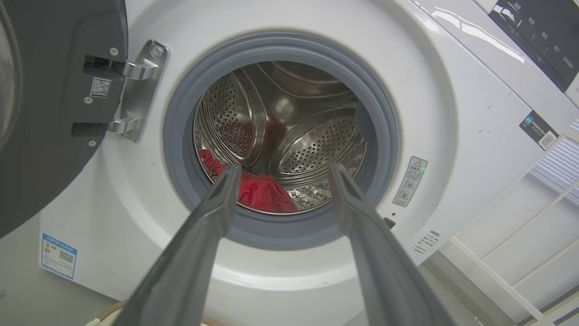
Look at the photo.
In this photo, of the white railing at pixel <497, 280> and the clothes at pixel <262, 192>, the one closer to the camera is the clothes.
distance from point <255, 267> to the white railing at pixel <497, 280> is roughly 193.2 centimetres
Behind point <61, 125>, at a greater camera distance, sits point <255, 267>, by 20.1 centimetres.
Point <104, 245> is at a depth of 38.3 centimetres.
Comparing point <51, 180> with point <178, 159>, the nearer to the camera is point <51, 180>.
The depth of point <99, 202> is 34.4 centimetres.
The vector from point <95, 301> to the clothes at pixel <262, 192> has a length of 42.8 centimetres.
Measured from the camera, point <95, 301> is 45.4 centimetres away.
